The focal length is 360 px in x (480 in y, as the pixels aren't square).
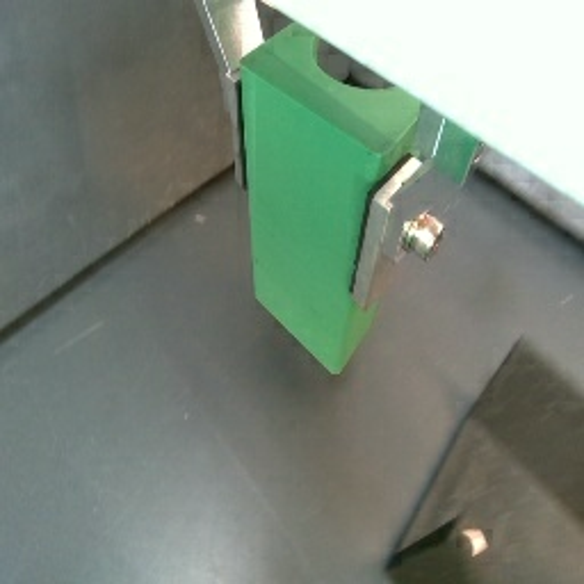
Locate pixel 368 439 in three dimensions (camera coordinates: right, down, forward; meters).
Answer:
(0.045, 0.058, 0.191)

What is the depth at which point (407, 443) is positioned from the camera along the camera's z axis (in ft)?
0.627

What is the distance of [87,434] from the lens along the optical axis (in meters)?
0.186

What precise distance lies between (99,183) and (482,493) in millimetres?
254

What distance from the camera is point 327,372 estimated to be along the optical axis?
0.208 meters

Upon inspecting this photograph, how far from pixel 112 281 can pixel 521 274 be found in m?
0.276

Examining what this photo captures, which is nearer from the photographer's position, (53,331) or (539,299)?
(53,331)

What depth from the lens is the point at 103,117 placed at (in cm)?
22.3

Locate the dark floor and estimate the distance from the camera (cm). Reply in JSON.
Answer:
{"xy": [138, 434], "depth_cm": 18.7}

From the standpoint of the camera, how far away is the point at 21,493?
0.172 m

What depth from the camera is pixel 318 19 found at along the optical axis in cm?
8.3

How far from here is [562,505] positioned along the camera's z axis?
172 mm

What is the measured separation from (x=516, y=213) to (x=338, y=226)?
0.212 meters

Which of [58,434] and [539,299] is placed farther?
[539,299]

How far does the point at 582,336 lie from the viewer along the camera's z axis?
0.740 ft

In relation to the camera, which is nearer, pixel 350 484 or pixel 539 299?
pixel 350 484

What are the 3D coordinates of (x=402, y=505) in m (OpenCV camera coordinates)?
(0.059, 0.079, 0.177)

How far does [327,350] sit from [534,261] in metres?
0.176
